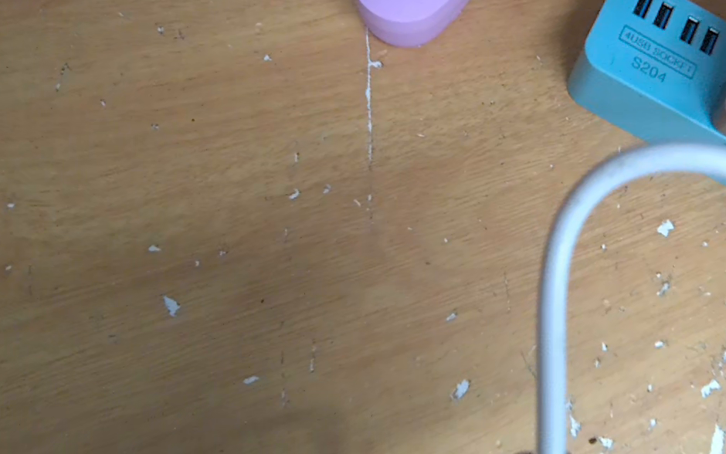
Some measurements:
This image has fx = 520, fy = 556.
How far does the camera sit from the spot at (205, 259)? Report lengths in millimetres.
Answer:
The depth is 220 mm.
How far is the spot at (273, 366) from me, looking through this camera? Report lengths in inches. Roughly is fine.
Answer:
It's about 8 in away.
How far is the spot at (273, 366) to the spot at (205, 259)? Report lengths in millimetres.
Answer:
My estimate is 45 mm.
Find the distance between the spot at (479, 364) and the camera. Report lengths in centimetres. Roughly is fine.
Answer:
It's roughly 20 cm from the lens.
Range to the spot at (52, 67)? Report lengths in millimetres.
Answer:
The spot at (52, 67) sits about 246 mm away.
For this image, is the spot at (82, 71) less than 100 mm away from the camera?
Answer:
Nope.
